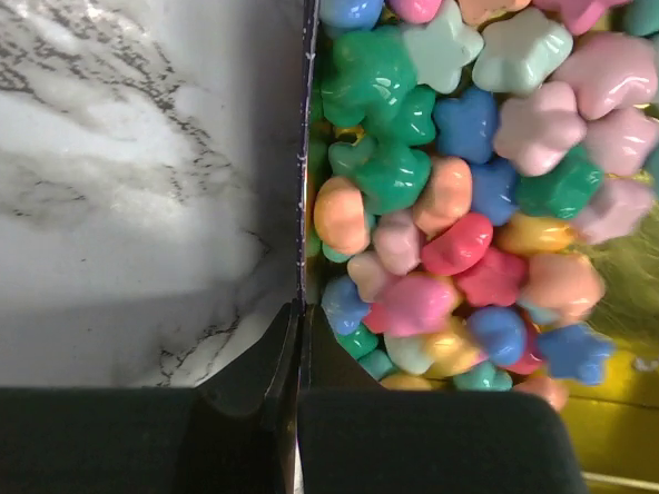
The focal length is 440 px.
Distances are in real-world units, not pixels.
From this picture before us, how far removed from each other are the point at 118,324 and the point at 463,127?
0.354ft

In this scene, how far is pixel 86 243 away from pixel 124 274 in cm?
1.4

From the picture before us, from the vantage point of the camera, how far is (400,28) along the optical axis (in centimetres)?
11.6

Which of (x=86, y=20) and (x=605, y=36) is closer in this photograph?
(x=86, y=20)

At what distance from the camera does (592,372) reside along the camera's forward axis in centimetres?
13.9

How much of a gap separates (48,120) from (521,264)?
13.2 cm

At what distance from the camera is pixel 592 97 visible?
0.114m

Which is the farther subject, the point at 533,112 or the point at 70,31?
the point at 533,112

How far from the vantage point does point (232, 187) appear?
127 mm

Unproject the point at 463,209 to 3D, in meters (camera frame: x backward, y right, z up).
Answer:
(-0.129, 0.039, 0.011)

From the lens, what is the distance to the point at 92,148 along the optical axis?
9.3 cm

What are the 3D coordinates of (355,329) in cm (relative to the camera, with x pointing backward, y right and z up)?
(-15.4, 0.9, -2.9)

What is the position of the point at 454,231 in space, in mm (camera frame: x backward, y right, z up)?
(-131, 37, 4)

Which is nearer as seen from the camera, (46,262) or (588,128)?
(46,262)

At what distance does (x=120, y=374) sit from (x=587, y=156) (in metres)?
0.142

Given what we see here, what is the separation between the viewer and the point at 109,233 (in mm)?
102

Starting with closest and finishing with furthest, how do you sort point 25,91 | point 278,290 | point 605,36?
point 25,91, point 605,36, point 278,290

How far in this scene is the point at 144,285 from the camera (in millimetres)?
115

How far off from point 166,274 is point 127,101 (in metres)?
0.046

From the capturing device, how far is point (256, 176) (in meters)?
0.133

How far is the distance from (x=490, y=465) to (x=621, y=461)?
0.190 metres

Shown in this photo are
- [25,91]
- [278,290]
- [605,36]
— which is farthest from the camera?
[278,290]

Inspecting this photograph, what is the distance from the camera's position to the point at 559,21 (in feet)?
0.365
